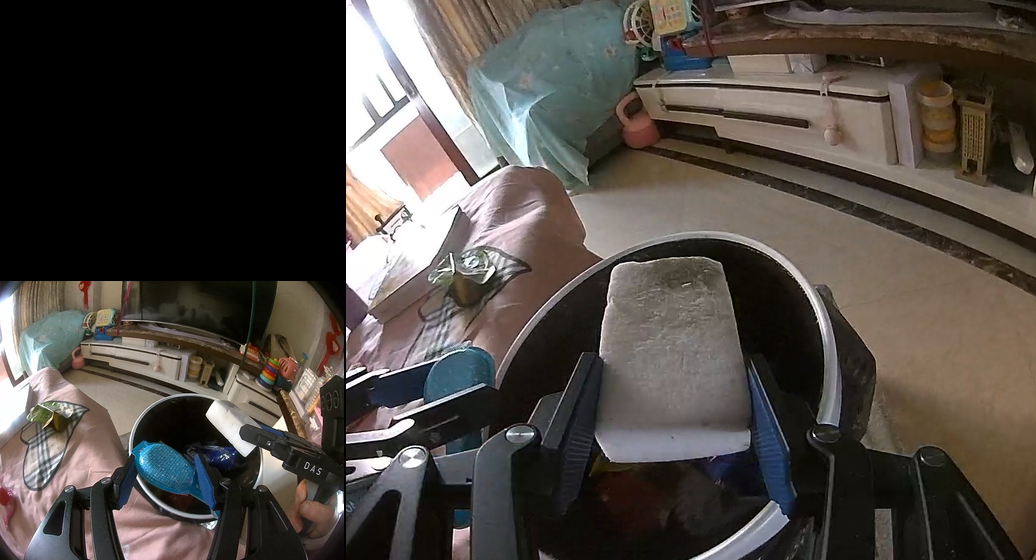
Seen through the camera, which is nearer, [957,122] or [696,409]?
[696,409]

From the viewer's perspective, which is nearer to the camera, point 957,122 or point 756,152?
point 957,122

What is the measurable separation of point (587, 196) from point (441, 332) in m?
1.305

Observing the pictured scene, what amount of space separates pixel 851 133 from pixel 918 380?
23.48 inches

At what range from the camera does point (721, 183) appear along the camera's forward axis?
1231 millimetres

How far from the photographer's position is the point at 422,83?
174.5cm

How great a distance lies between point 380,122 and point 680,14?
339.4 centimetres

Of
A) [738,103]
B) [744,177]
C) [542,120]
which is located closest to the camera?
[738,103]

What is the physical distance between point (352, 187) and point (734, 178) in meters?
3.714

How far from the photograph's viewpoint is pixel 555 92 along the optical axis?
1.402m

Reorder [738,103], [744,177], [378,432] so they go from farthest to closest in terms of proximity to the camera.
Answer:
[744,177]
[738,103]
[378,432]

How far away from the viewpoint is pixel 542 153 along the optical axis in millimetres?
1491

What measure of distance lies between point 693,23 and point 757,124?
0.489m

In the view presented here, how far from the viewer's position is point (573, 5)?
1.916m

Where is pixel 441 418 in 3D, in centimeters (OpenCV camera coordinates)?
(-10.0, 5.8, 12.1)

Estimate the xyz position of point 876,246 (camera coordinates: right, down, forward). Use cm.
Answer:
(43.8, -7.5, 81.1)

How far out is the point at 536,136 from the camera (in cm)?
143.1

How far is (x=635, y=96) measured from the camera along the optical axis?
1.530 metres

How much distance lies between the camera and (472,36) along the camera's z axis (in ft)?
5.617

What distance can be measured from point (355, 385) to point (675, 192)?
4.046ft

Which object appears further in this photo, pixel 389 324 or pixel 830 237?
pixel 830 237

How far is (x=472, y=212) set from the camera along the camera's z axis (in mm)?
535

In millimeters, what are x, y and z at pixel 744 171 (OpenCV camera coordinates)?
(184, -363, 1229)
